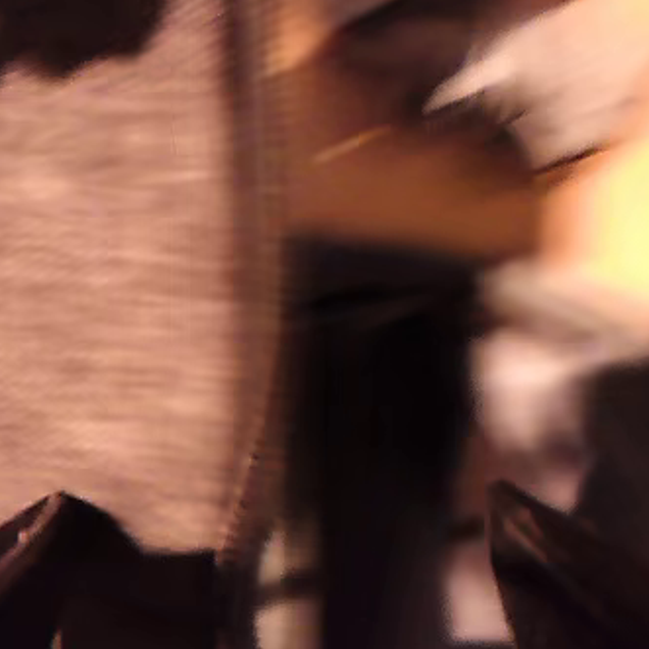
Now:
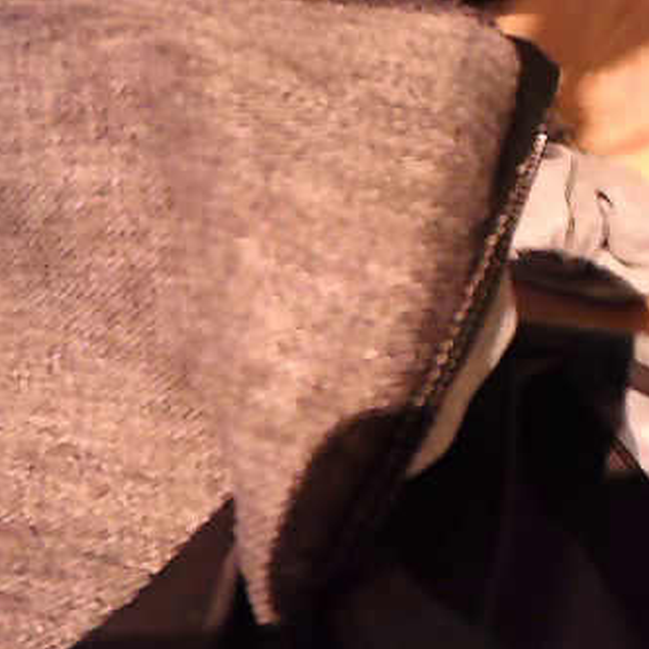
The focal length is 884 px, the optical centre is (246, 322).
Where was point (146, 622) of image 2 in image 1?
on the gripper
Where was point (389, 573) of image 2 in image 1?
on the gripper
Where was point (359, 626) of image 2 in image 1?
on the gripper
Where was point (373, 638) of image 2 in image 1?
on the gripper
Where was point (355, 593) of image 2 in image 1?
on the gripper
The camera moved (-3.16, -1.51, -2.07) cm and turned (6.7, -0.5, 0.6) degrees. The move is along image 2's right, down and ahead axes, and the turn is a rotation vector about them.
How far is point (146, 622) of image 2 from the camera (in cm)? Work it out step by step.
Same point in image 1: it moves with the camera, so can't triangulate
Depth ~ 9.1 cm
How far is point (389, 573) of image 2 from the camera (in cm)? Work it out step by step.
Same point in image 1: it moves with the camera, so can't triangulate
Depth ~ 10.1 cm
